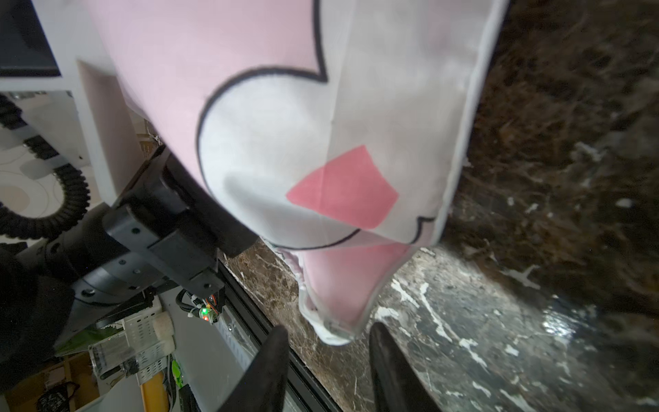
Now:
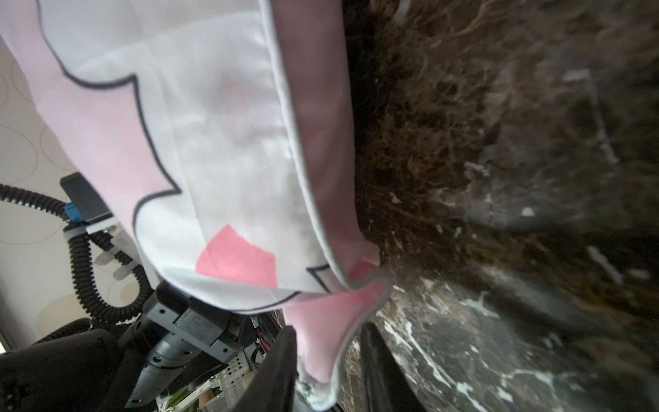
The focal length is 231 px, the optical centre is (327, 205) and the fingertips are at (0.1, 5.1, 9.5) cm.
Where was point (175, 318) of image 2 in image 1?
[153, 242]
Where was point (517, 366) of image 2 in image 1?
[538, 329]
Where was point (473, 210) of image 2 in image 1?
[562, 190]
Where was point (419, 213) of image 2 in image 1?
[491, 182]
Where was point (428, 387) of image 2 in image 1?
[423, 340]
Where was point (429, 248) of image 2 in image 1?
[487, 218]
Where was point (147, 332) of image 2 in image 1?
[74, 256]
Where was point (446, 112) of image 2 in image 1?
[580, 84]
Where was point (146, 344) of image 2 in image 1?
[71, 272]
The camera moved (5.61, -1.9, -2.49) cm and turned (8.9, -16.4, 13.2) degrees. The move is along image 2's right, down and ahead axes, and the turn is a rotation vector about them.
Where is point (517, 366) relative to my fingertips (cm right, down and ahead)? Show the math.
Same point in image 1: (538, 329)
Lens distortion: small
With the camera's turn undone = (538, 329) rotated by (-8.9, 16.4, -13.2) degrees = (803, 360)
Shift in x = 803 − 517 = 286 px
Pixels from centre = 803 − 327 = 476 px
Depth = (focal length × move right − pixels from centre × move ahead) / shift = (231 × 5.61 − 476 × (-2.49)) / 286 = (1295.91 − (-1185.24)) / 286 = 2481.15 / 286 = 8.7 cm
Right of the camera ≈ 7.2 cm
Down from the camera ≈ 5.7 cm
From the fingertips = (right, down, depth) − fingertips = (7.2, 5.7, 8.7) − (0.1, 5.1, 9.5) = (7.1, 0.6, -0.8) cm
Between the fingers? no
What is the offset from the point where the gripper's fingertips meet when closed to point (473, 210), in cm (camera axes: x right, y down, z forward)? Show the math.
Same point in image 1: (562, 190)
Lens distortion: small
With the camera's turn undone = (562, 190) rotated by (-8.9, 16.4, -13.2) degrees = (737, 140)
Shift in x = 737 − 473 = 264 px
Pixels from centre = 737 − 327 = 410 px
Depth = (focal length × move right − pixels from centre × move ahead) / shift = (231 × 5.61 − 410 × (-2.49)) / 264 = (1295.91 − (-1020.9)) / 264 = 2316.81 / 264 = 8.8 cm
Right of the camera = (x − centre x) × depth / focal length = (473 − 327) × 8.8 / 231 = 5.6 cm
Down from the camera = (y − centre y) × depth / focal length = (210 − 205) × 8.8 / 231 = 0.2 cm
From the fingertips = (right, down, depth) − fingertips = (5.6, 0.2, 8.8) − (0.1, 5.1, 9.5) = (5.5, -4.9, -0.7) cm
Between the fingers? no
